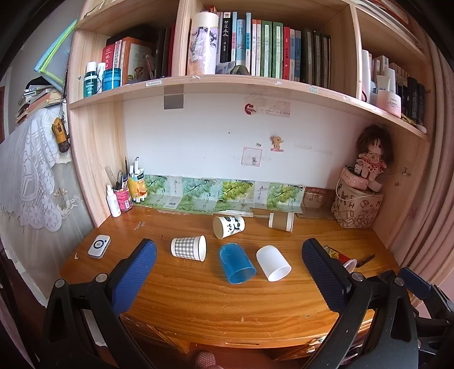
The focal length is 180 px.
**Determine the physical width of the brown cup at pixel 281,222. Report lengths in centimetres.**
Around 6.2 centimetres

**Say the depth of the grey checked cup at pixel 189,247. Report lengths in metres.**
Around 0.434 metres

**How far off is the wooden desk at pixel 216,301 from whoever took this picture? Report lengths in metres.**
Around 0.351 metres

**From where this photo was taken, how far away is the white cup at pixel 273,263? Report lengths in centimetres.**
Around 40.0 centimetres

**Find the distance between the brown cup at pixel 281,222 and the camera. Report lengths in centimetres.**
Around 55.8 centimetres

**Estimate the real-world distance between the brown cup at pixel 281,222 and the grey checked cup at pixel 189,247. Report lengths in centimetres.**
Around 31.0 centimetres

